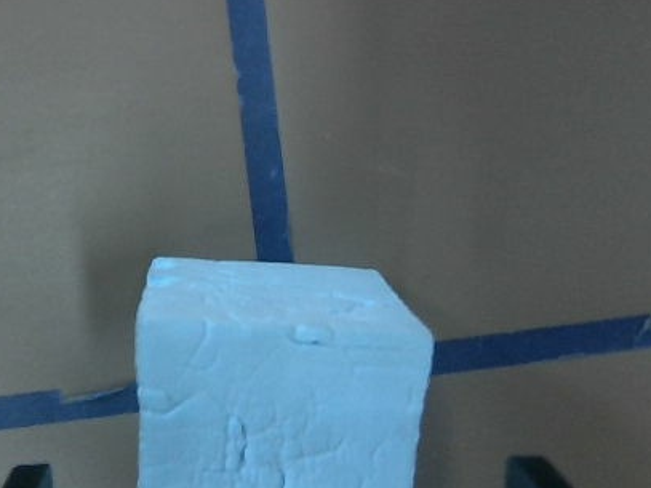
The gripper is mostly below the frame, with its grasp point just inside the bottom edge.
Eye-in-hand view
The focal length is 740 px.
how far is the pale blue block at pixel (285, 372) away from the gripper tips
Roughly is fine.
~0.02 m
